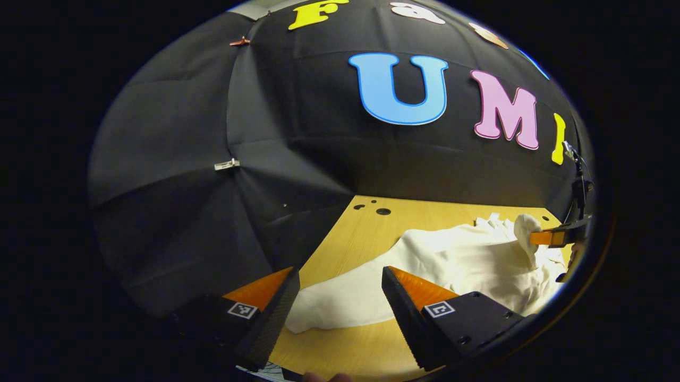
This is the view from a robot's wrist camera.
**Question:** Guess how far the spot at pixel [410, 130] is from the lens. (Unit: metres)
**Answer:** 0.486 metres

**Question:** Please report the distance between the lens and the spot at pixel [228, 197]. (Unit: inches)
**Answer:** 19.4 inches

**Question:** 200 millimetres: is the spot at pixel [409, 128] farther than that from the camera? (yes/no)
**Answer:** yes

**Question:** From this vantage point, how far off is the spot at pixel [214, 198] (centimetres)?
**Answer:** 44.5 centimetres

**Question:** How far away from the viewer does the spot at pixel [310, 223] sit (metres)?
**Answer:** 0.683 metres

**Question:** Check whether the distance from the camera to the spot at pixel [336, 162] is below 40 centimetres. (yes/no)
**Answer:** no

